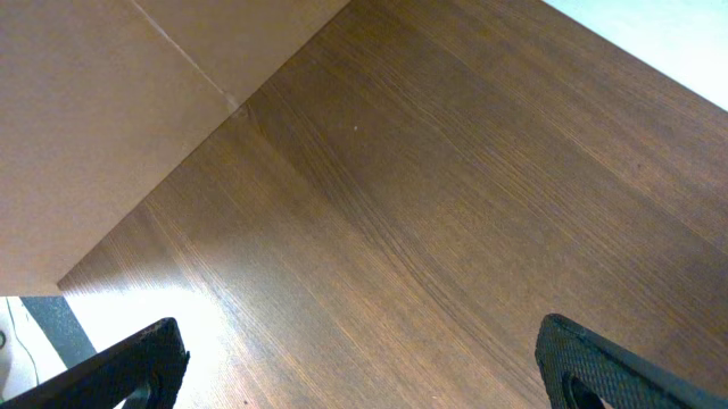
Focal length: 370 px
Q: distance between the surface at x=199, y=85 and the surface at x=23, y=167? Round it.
roughly 0.22 meters
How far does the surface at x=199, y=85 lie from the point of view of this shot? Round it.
Approximately 0.49 meters.
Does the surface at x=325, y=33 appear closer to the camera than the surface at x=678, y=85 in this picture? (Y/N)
N
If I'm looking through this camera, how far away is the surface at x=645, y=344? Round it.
0.40 meters, roughly.
